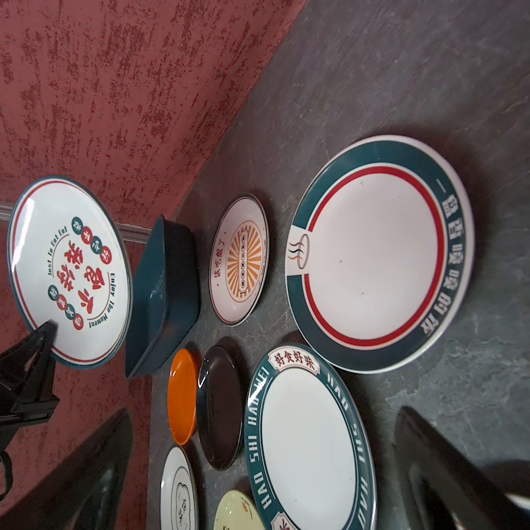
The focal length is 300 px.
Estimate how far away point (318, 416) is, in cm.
27.8
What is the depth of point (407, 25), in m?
0.255
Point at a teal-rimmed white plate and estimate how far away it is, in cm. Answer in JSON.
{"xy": [380, 238], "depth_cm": 24.7}
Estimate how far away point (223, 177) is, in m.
0.555
